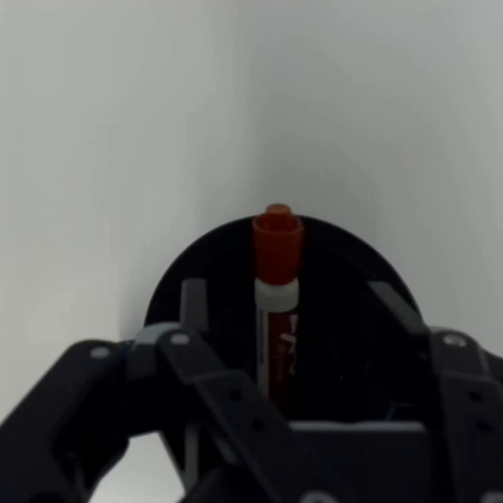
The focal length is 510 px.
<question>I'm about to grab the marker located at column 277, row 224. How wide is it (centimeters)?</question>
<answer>I'd put it at 1.4 cm.</answer>
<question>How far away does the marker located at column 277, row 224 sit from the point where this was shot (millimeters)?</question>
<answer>175 mm or so.</answer>
